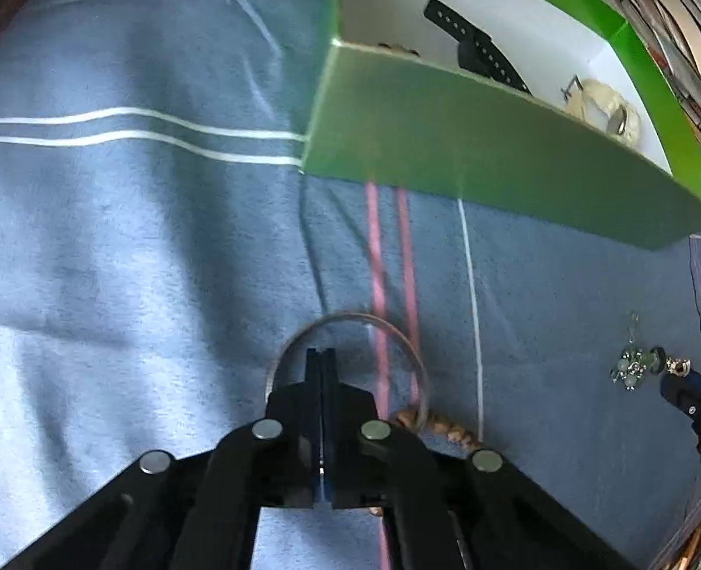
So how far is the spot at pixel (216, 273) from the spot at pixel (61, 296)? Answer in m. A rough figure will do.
0.07
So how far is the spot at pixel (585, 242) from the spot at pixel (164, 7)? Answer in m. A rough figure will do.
0.30
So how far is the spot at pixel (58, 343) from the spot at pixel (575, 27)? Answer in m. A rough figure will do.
0.43
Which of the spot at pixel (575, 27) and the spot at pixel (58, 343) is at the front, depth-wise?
spot at pixel (58, 343)
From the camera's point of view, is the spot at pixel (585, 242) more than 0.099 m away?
Yes
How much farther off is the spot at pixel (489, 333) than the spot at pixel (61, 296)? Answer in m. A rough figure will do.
0.04
